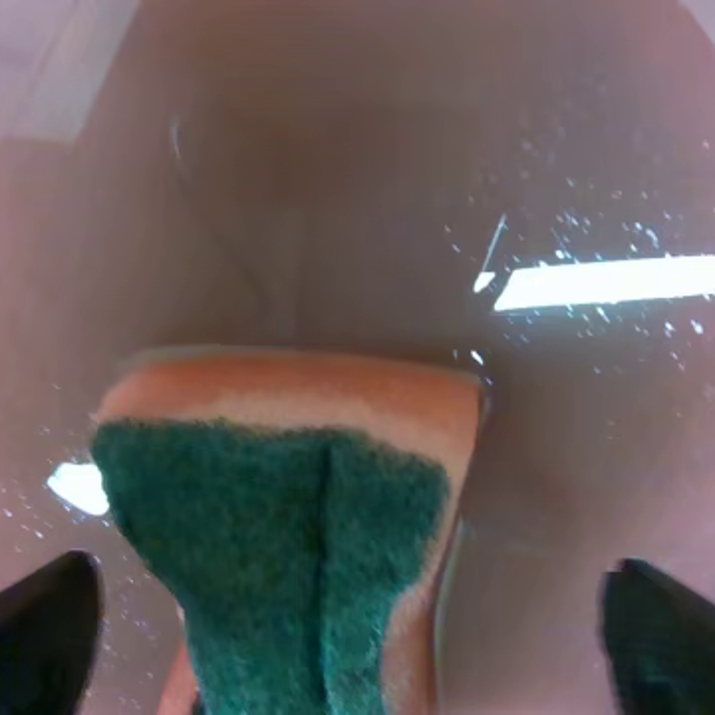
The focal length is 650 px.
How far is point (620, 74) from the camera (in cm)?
9.0
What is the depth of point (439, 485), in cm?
8.1
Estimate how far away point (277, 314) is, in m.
0.101
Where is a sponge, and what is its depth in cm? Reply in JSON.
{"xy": [283, 457], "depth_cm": 7.8}
